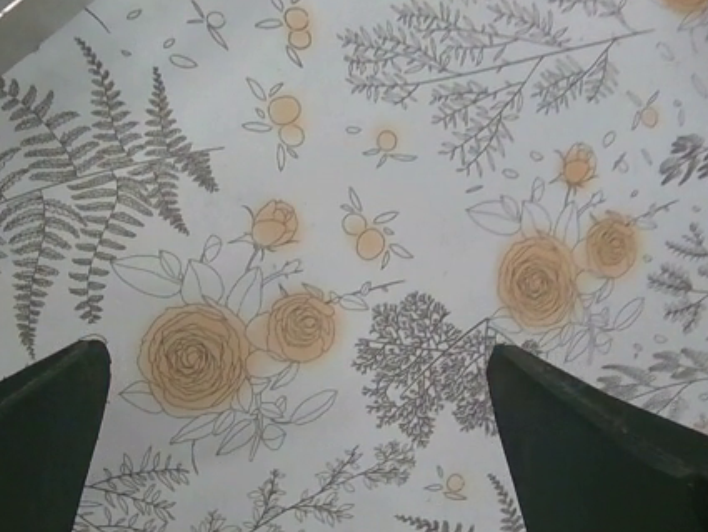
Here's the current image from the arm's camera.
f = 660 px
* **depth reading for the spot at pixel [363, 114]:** 260 millimeters
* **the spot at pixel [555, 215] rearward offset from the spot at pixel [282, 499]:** 50 millimeters
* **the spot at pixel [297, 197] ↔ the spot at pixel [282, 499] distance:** 113 millimeters
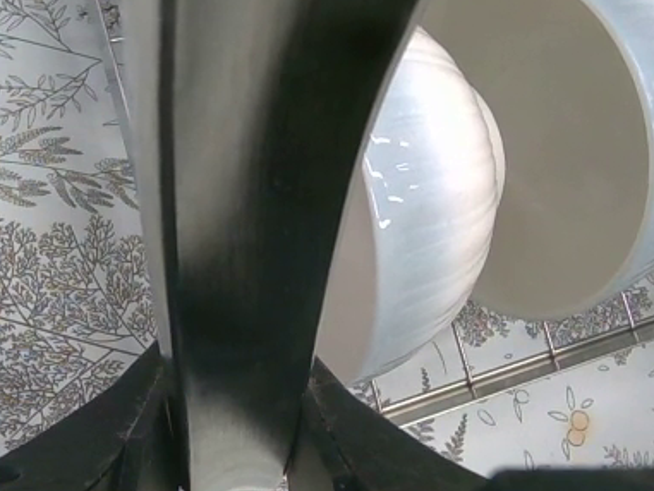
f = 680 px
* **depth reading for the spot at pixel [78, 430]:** 87 millimeters
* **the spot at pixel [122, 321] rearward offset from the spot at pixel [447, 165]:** 108 millimeters
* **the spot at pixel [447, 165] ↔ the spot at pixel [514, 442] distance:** 196 millimeters
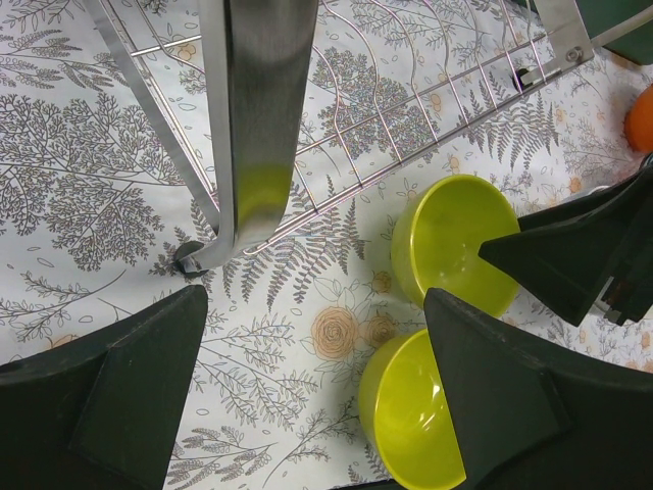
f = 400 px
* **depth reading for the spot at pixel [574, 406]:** 63 millimeters
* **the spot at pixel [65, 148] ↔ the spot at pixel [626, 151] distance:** 603 millimeters
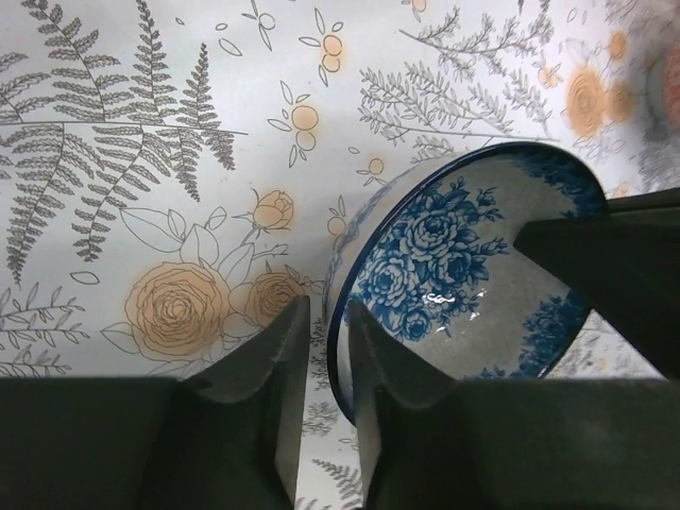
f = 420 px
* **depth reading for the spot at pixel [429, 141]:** 220 millimeters
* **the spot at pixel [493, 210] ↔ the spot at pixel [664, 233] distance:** 57 millimeters
